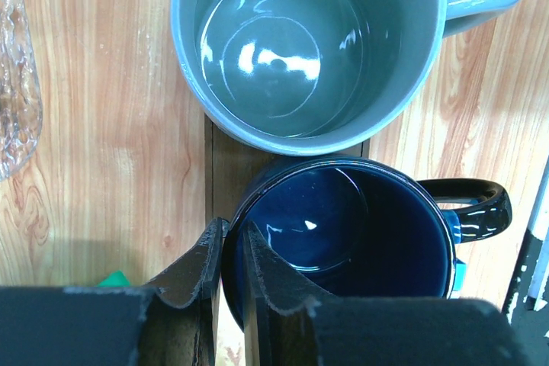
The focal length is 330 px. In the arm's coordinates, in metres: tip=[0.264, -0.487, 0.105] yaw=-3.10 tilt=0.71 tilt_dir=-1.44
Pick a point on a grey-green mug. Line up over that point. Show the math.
Grey-green mug: pixel (306, 70)
Spot straight below the gripper: (240, 187)
Error right in the picture ≈ 0.040 m
Error up in the picture ≈ 0.079 m
Picture right, in the arm's axes = (cos(yaw), sin(yaw)) = (cos(-3.10), sin(-3.10)) = (-0.999, -0.042)
Picture up, in the arm's axes = (-sin(yaw), cos(yaw)) = (0.042, -0.999)
Move = error right · picture right + error up · picture up = 0.040 · (-0.999, -0.042) + 0.079 · (0.042, -0.999) = (-0.037, -0.081) m
New position = tip + move = (0.264, -0.487) + (-0.037, -0.081) = (0.227, -0.568) m
Distance to move = √((-0.037)² + (-0.081)²) = 0.089 m
Already lined up (within 0.02 m)? 0.089 ≥ 0.02, so no
